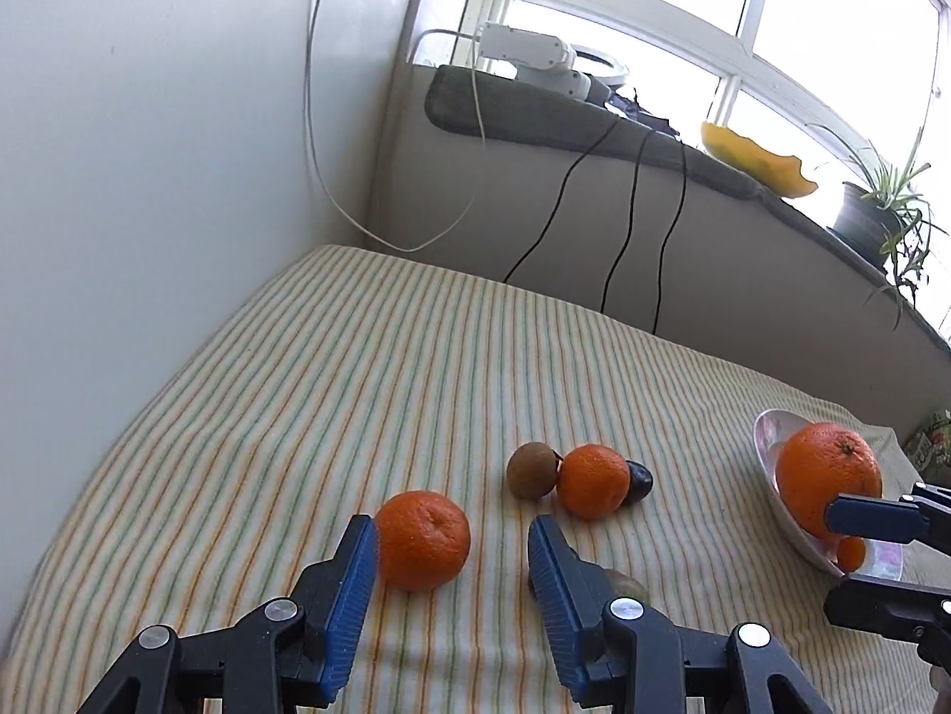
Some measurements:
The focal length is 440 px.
Getting the mandarin @ (423, 540) to the dark plum @ (637, 483) means moving it which way on screen, right or left?
=> right
Seen in the photo, is the dark plum @ (637, 483) positioned left or right of the striped cloth @ (391, 367)?
=> right
With the striped cloth @ (391, 367) as the destination, does the mandarin @ (423, 540) travel closer to the camera or farther from the camera?
=> farther
How should the striped cloth @ (391, 367) be displaced, using the camera's left/right, up/down and forward/back directions, so that it sits where the brown kiwi @ (532, 471) is? Use cm.
=> right by 7.6, down by 5.5, back by 6.3
